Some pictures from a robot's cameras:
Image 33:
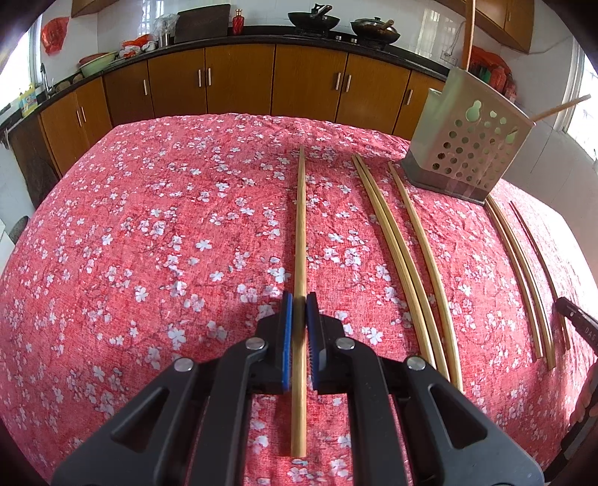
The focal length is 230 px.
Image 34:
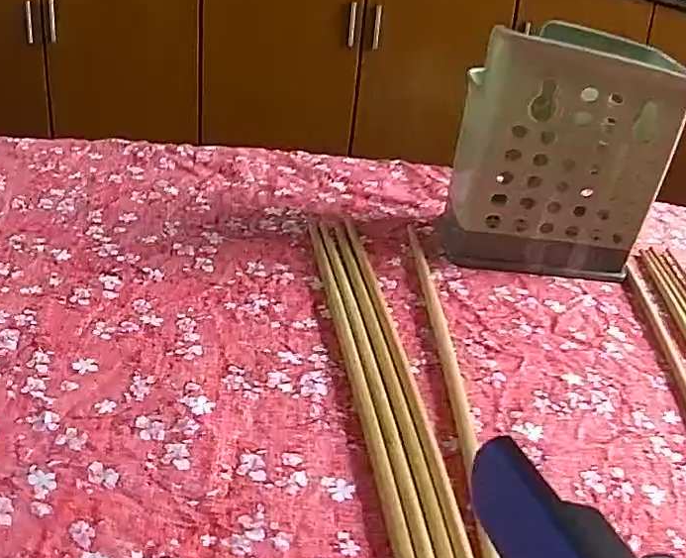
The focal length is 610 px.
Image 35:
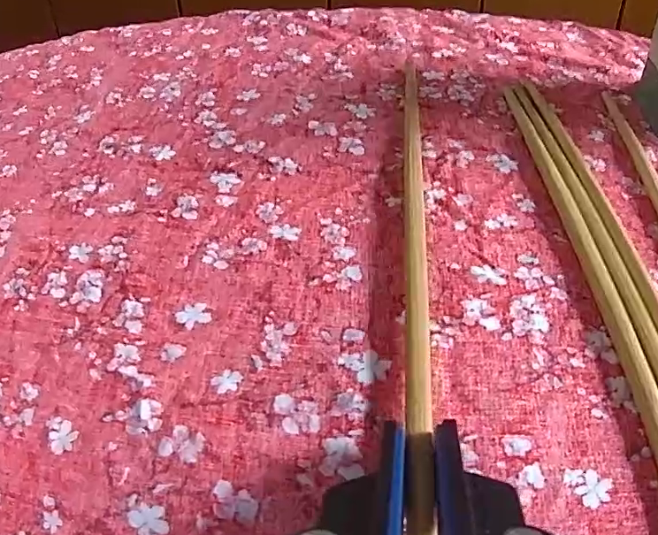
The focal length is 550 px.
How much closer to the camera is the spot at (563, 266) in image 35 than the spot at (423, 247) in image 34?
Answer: 21.4 cm
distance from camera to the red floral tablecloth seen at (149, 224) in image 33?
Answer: 15.8 cm
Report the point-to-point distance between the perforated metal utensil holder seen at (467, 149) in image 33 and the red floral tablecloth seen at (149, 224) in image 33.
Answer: 31.8 cm
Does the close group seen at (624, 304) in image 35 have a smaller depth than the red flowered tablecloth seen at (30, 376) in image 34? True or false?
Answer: true
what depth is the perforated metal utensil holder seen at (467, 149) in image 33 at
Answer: 18.5 cm
